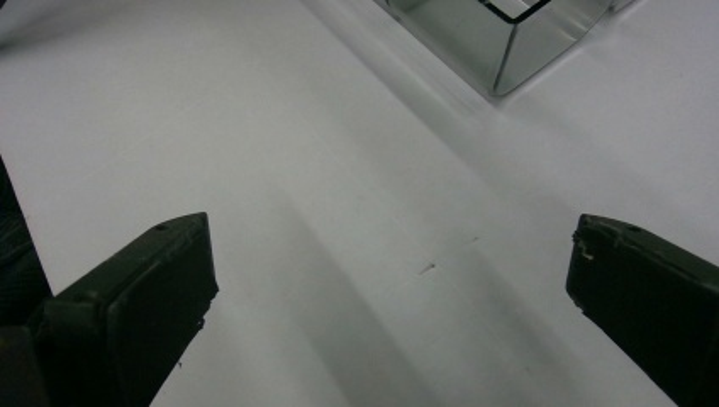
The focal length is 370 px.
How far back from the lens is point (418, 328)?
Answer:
12.2 centimeters.
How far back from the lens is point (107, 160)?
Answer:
16.4 centimeters.
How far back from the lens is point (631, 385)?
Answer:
10.9 centimeters.
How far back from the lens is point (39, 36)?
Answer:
19.9 centimeters.
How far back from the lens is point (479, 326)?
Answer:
12.0 centimeters.
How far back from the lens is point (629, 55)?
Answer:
14.5 centimeters.
